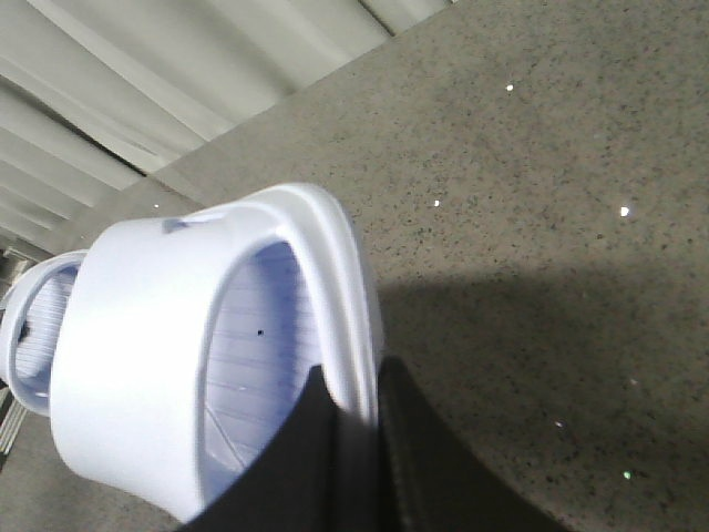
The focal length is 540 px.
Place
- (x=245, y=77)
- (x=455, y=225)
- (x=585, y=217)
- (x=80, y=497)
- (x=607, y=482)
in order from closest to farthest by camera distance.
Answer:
(x=607, y=482) < (x=585, y=217) < (x=455, y=225) < (x=80, y=497) < (x=245, y=77)

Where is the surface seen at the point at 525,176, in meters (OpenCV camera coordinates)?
(0.102, -0.047, 0.331)

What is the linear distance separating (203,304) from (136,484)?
0.045 m

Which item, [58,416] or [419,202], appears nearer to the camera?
[58,416]

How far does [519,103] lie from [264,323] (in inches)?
11.25

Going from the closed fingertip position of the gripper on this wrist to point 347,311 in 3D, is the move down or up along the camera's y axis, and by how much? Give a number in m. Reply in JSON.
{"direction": "up", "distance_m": 0.021}

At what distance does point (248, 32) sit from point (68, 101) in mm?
379

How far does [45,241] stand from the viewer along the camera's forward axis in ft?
4.418

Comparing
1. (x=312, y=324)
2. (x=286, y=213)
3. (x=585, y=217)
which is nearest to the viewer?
(x=286, y=213)

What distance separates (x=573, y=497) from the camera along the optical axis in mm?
224

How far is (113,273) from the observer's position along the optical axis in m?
0.135

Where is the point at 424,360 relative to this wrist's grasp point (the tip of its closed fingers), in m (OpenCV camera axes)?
(0.038, 0.030, 0.197)

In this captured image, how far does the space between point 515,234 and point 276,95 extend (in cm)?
46.1

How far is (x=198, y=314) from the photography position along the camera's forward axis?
0.381ft

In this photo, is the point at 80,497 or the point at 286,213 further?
the point at 80,497

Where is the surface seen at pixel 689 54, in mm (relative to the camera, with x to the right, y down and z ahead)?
(177, -107, 293)

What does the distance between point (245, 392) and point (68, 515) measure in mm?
507

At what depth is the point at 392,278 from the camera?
1.217 feet

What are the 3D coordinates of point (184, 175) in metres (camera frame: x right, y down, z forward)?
(-0.265, -0.120, 0.829)

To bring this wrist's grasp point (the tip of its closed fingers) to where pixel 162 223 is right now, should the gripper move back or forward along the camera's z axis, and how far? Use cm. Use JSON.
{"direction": "forward", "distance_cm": 2.5}

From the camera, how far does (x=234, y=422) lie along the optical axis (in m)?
0.149

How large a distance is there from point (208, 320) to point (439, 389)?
8.13 inches

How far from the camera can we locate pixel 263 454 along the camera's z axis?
81mm

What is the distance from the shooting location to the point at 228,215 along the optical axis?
0.430ft

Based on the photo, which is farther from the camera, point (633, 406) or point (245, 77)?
point (245, 77)

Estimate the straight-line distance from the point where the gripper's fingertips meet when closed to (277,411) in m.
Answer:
0.039

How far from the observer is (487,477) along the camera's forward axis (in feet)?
0.238
